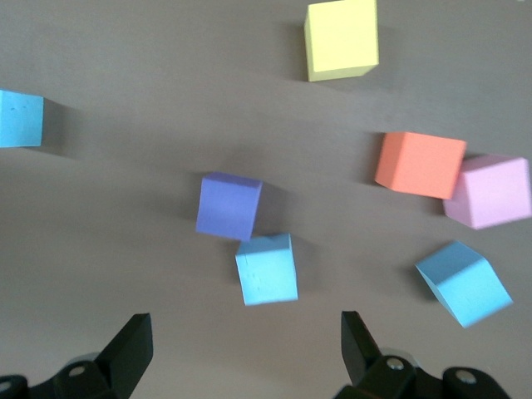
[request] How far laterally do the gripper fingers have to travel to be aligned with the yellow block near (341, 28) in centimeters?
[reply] right: 8.0 cm
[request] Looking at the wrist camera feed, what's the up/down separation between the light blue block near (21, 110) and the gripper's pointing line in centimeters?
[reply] up: 13.7 cm
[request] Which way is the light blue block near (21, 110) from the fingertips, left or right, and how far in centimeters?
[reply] left: 26.1 cm
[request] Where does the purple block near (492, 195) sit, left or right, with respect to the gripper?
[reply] right
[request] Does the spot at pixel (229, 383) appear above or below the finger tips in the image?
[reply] below
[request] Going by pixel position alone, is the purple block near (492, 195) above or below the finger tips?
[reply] above
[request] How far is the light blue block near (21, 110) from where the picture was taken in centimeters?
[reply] 35.4 cm
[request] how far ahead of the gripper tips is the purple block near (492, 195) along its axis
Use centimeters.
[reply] 16.8 cm
